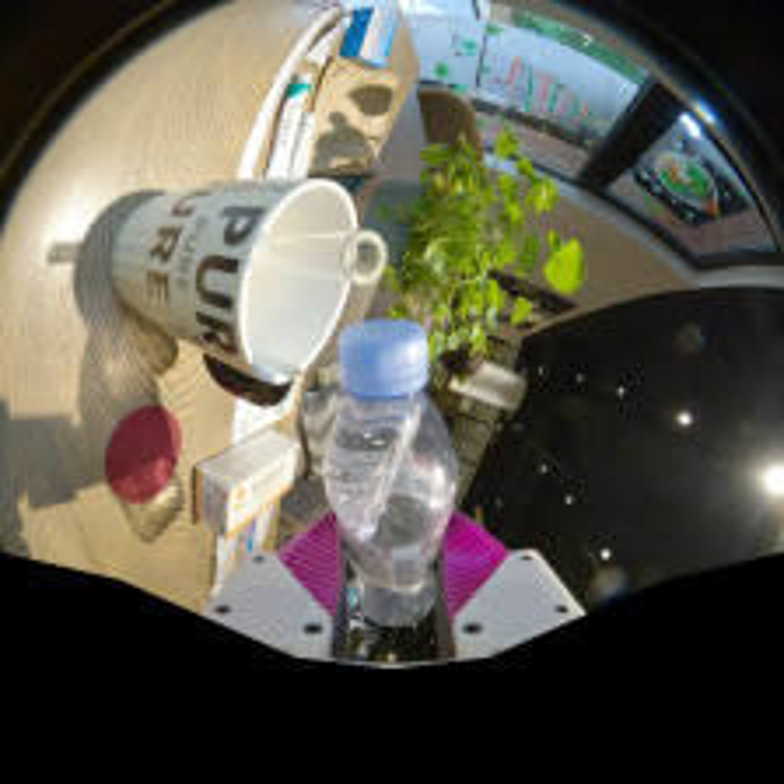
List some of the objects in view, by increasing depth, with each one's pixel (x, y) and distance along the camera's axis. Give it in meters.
- white paper cup: [197, 222], 0.079 m
- small white box: [236, 484], 0.260 m
- green potted plant: [467, 222], 0.270 m

